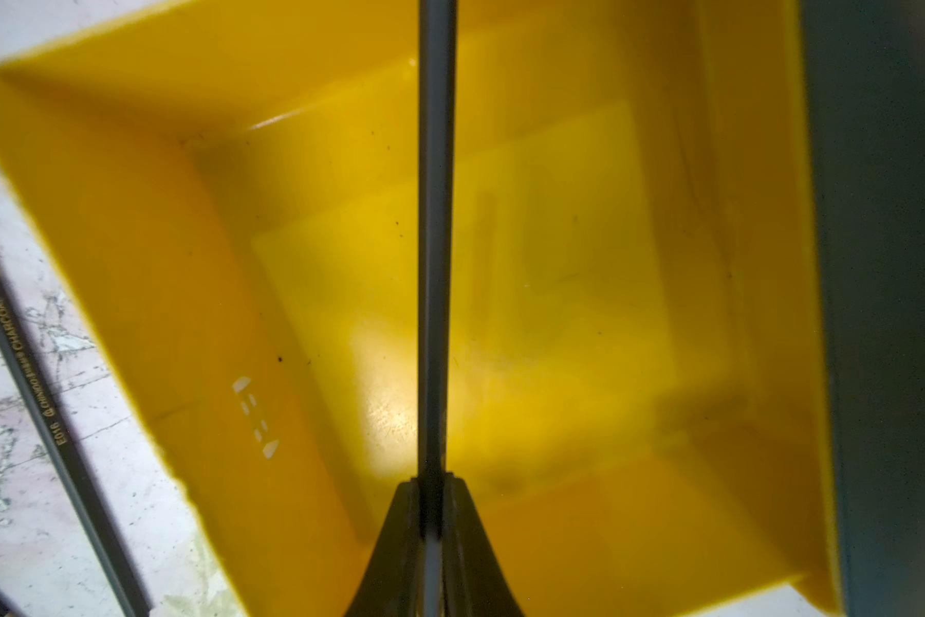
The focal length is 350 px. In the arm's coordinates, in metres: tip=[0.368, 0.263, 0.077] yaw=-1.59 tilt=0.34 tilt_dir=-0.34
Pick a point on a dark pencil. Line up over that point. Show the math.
Dark pencil: pixel (131, 596)
Going straight down, the gripper lands at: (429, 498)
Gap right in the picture ≈ -0.127 m
Gap up in the picture ≈ -0.083 m
Picture right, in the arm's axes = (cos(yaw), sin(yaw)) = (cos(-1.59), sin(-1.59)) = (-0.019, -1.000)
Picture up, in the arm's axes = (-sin(yaw), cos(yaw)) = (1.000, -0.019)
Move = gap right × picture right + gap up × picture up = -0.127 × (-0.019, -1.000) + (-0.083) × (1.000, -0.019) = (-0.081, 0.129) m
New position = tip + move = (0.368, 0.263) + (-0.081, 0.129) = (0.287, 0.392) m
Distance to move = √((-0.081)² + 0.129²) = 0.152 m
Lined up before moving (within 0.02 m)? 0.152 ≥ 0.02, so no
